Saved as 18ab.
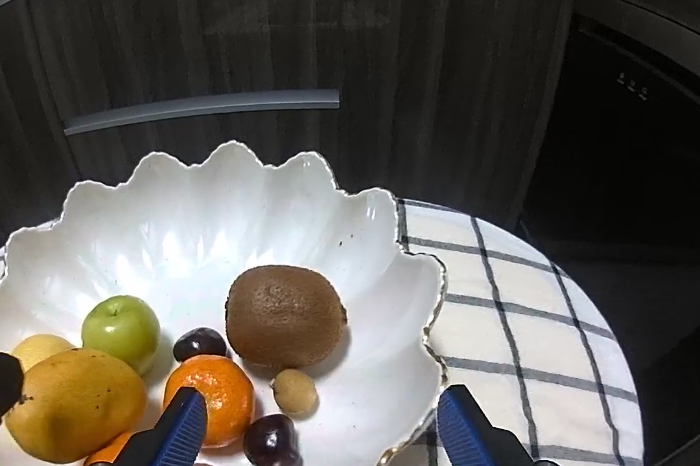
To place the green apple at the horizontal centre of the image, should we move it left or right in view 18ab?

right

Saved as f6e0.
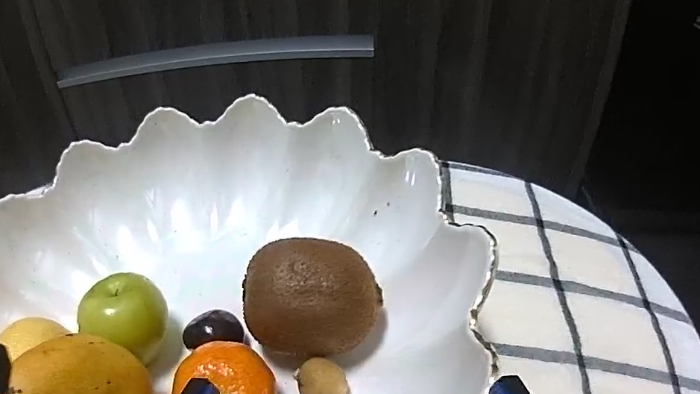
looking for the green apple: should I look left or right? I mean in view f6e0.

left

